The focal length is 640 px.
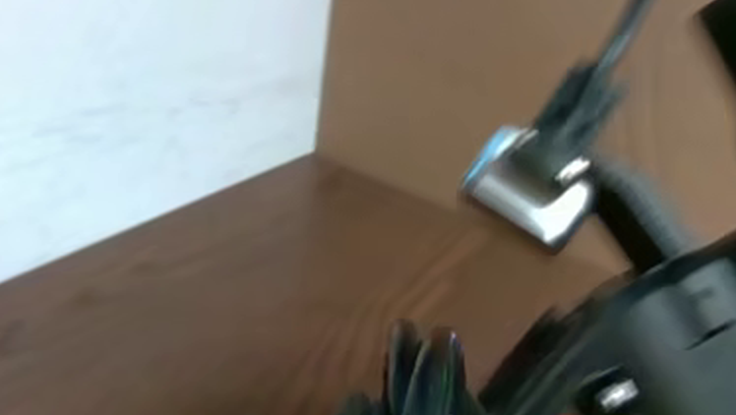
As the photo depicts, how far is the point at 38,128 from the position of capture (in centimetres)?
62.9

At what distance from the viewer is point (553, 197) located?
0.647 feet

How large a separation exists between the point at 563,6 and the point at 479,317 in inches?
15.39

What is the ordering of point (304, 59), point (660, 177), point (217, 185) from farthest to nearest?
point (304, 59) → point (217, 185) → point (660, 177)

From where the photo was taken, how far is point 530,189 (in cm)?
19.8

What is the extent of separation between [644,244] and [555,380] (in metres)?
0.065

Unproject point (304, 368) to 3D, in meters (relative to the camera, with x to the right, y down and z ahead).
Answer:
(-0.057, 0.148, 0.595)

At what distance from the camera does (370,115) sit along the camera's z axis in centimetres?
95.8

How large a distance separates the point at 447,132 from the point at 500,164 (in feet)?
2.327

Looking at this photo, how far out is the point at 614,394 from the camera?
152 millimetres

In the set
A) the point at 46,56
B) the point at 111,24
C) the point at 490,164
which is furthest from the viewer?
the point at 111,24

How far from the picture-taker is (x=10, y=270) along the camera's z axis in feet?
2.142

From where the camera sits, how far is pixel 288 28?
2.903ft

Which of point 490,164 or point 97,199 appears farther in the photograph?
point 97,199

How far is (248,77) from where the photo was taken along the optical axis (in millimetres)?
849

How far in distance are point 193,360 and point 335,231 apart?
0.934ft

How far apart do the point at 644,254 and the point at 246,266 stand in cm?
58.0

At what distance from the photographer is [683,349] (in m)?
0.150

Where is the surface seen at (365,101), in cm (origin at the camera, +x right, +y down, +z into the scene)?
(-0.2, -15.9, 95.7)

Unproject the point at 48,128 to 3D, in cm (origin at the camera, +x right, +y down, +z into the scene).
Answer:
(-30.7, -7.6, 63.6)

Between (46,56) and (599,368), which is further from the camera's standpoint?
(46,56)

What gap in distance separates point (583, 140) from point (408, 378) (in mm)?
135

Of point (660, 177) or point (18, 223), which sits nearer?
point (18, 223)
